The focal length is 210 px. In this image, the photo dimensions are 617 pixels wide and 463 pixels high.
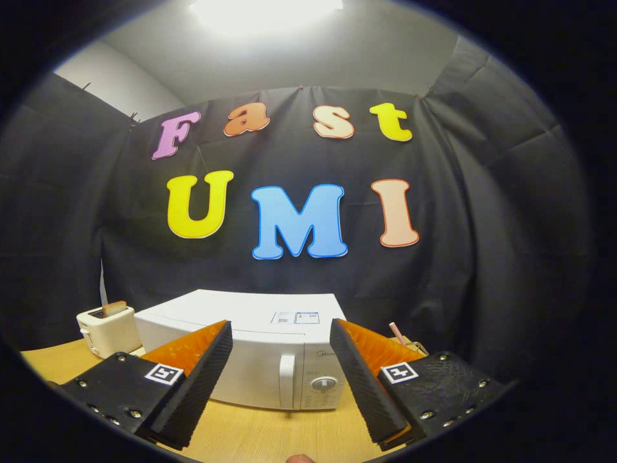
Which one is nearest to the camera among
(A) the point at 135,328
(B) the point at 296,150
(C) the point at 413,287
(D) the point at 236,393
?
(D) the point at 236,393

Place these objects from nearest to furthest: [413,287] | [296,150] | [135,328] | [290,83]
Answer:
[135,328], [413,287], [296,150], [290,83]

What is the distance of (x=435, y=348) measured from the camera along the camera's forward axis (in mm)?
560

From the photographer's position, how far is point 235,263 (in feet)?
2.40

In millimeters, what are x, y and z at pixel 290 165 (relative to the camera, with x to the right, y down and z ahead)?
(-63, -293, 777)

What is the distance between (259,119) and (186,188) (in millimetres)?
483

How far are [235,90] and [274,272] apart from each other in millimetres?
2484

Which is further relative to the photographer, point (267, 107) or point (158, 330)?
point (267, 107)

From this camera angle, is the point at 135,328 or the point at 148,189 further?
the point at 148,189

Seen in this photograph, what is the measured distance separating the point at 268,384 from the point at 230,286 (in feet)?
1.76

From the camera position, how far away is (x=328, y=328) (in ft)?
0.95

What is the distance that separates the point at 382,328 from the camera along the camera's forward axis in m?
0.67

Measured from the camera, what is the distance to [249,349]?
0.24 m

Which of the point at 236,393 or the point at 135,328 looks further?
the point at 135,328

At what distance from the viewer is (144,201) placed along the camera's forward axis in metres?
0.76

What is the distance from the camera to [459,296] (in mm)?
562

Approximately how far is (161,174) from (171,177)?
73 millimetres

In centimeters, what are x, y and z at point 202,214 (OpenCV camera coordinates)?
(-41.6, -8.2, 75.8)

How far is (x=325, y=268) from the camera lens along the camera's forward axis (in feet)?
2.37

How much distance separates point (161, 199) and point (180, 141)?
363mm

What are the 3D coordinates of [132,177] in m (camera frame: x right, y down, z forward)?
(-0.893, -0.338, 0.774)

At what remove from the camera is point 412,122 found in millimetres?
778

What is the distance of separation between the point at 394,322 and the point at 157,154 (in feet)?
4.56
